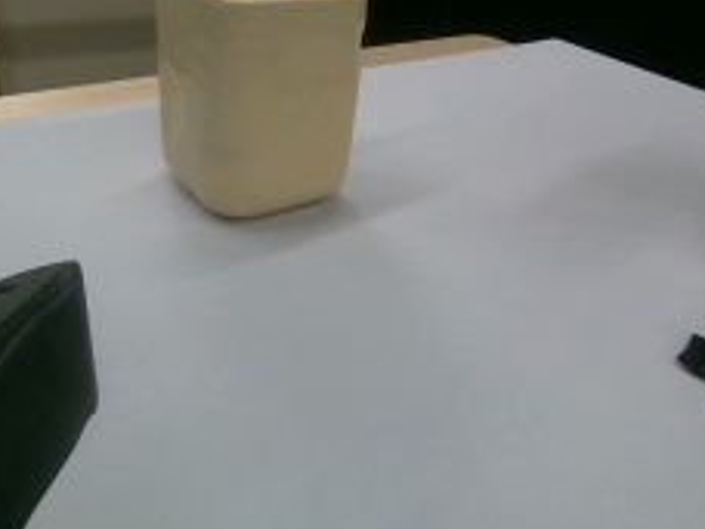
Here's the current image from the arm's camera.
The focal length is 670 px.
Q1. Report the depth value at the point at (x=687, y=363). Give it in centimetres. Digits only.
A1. 27.4

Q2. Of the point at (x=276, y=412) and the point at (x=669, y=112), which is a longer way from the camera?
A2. point at (x=669, y=112)

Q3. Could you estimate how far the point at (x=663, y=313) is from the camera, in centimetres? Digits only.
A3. 30.5

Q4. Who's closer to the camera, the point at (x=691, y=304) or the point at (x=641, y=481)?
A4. point at (x=641, y=481)

